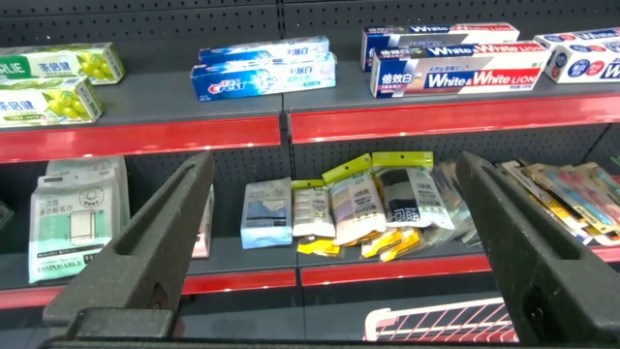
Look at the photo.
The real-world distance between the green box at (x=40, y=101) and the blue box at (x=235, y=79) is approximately 0.24 metres.
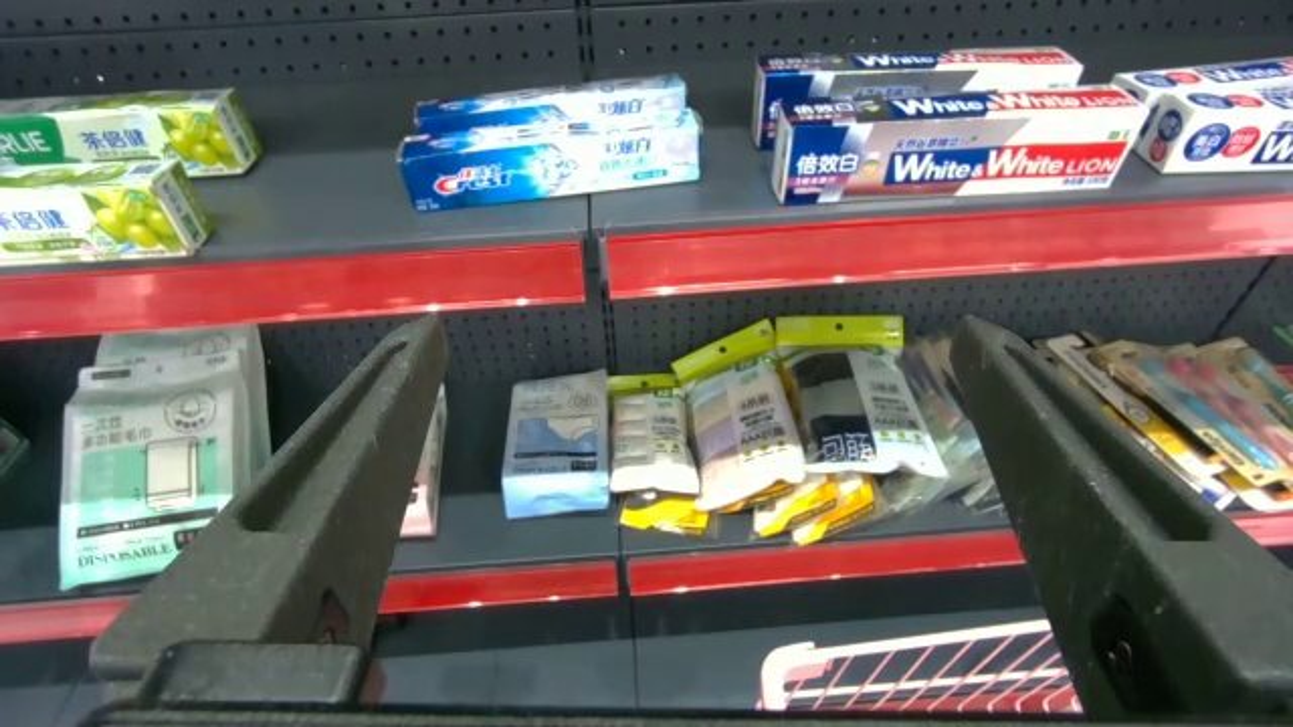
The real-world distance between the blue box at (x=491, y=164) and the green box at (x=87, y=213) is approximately 0.23 metres.
